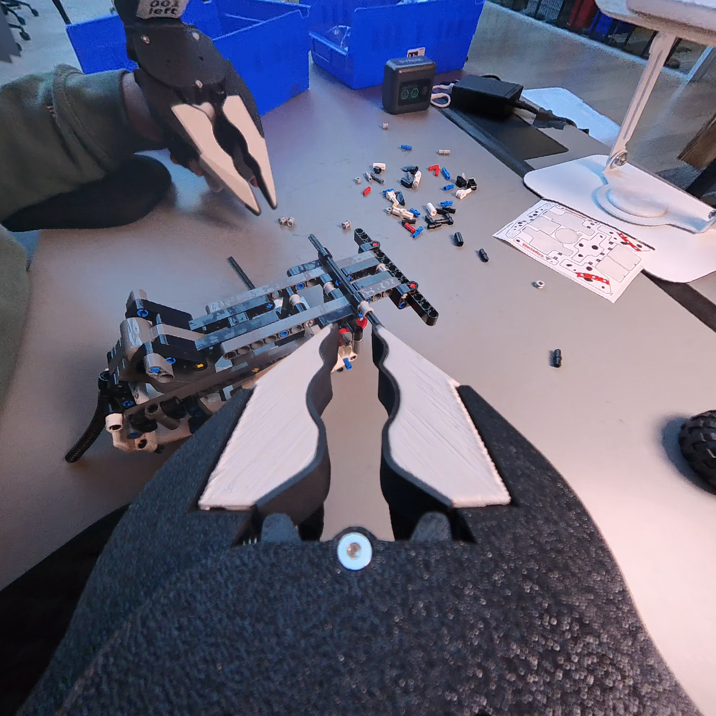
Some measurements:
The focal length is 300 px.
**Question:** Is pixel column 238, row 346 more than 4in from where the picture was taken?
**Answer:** Yes.

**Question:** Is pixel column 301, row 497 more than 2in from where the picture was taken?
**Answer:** Yes.

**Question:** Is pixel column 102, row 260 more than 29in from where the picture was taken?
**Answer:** No.

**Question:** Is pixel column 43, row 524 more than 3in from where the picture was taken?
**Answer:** Yes.

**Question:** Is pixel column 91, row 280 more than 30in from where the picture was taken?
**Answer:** No.

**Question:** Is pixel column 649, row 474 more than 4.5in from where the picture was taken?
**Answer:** Yes.

